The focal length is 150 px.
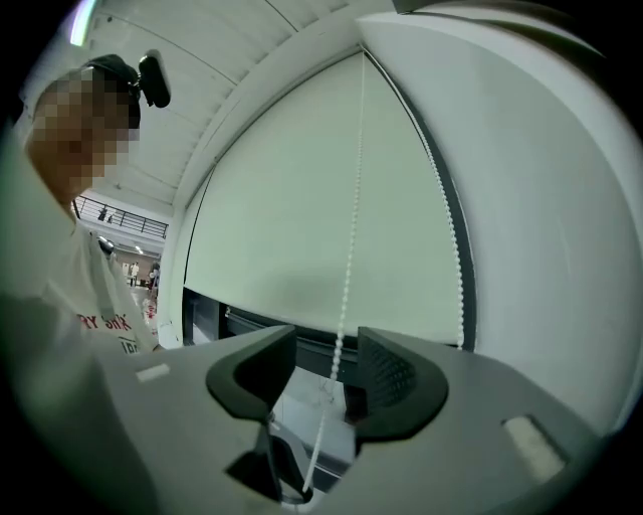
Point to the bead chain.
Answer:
[349,263]

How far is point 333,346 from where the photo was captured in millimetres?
336

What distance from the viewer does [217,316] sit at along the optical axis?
0.62m

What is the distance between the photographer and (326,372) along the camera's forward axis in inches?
13.26

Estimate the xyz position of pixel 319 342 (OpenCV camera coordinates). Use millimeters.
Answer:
(-12, 226, 357)

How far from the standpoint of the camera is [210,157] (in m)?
1.30

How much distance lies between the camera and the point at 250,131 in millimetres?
933

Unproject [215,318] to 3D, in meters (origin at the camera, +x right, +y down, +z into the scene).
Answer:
(-0.549, 0.322, 0.633)

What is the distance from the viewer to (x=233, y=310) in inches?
23.86

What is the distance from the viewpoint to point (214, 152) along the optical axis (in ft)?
4.09

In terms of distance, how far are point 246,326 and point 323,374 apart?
14.45 inches

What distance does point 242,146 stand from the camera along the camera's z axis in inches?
35.42
